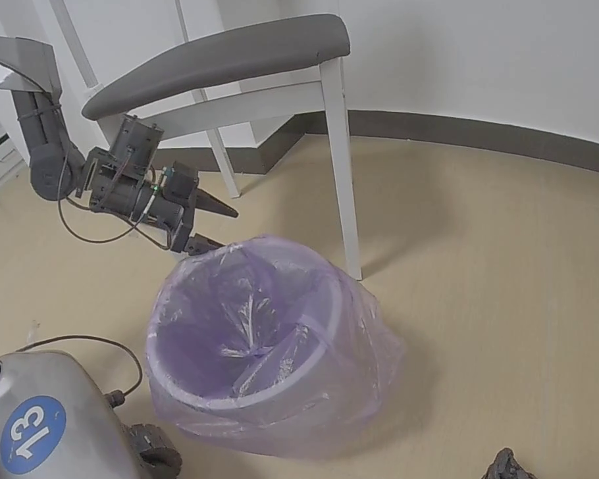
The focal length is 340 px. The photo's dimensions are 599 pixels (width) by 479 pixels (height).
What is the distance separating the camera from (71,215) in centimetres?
122.7

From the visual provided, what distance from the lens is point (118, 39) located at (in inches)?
38.14

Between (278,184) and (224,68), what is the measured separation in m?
0.61

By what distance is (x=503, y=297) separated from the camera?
1.878 feet

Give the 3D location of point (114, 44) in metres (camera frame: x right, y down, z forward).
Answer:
(-0.581, -0.628, 0.983)

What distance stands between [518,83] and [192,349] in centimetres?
103.3

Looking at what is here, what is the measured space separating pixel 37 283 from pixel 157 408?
3.043ft

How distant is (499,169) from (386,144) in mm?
367

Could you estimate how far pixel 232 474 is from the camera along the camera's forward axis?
0.44 meters

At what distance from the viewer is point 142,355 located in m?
0.66

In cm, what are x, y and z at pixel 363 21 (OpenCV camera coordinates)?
(16.5, -64.4, 93.5)

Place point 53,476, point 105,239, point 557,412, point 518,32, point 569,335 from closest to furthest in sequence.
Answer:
point 53,476
point 557,412
point 569,335
point 518,32
point 105,239

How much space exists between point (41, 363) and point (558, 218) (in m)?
1.05

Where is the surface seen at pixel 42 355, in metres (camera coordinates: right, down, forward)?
(-0.365, 0.139, 0.403)

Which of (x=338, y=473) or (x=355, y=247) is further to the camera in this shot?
(x=355, y=247)

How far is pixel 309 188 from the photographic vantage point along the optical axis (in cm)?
97.7

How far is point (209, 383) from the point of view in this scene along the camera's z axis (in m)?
0.34

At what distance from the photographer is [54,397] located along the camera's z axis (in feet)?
1.07

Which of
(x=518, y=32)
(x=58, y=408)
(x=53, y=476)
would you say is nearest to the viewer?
(x=53, y=476)

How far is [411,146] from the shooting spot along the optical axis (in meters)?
1.07

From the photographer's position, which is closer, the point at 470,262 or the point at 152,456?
the point at 152,456

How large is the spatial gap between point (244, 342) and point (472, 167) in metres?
0.82

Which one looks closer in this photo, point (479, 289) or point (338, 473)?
point (338, 473)
